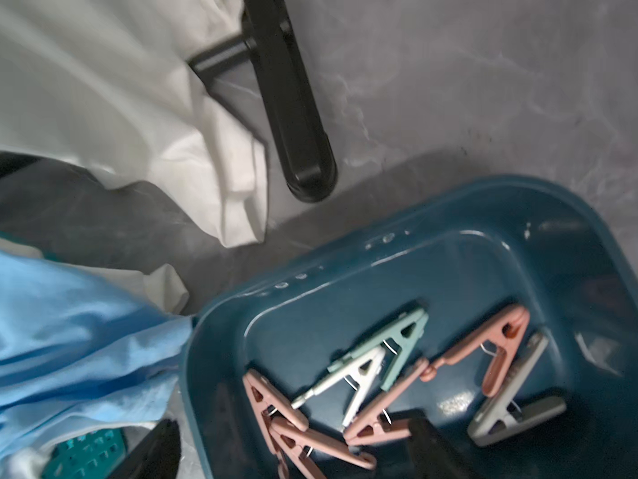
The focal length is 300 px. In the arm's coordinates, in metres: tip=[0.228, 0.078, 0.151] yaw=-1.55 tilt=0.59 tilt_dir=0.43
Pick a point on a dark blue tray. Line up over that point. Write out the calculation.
Dark blue tray: at (507, 241)
Spot straight below the gripper: (333, 349)
Gap right in the image: about 0.115 m
Gap up in the image: about 0.074 m
Image right, in the arm's axes = (cos(yaw), sin(yaw)) = (cos(-1.55), sin(-1.55)) = (0.021, -1.000)
Image up, in the arm's axes = (-sin(yaw), cos(yaw)) = (1.000, 0.021)
Move = gap right * image right + gap up * image up = 0.115 * (0.021, -1.000) + 0.074 * (1.000, 0.021) = (0.076, -0.113) m
New position = tip + move = (0.228, 0.078) + (0.076, -0.113) = (0.304, -0.035) m
Distance to move = sqrt(0.076^2 + (-0.113)^2) = 0.136 m
Lined up before the move (within 0.02 m)? 0.136 >= 0.02, so no
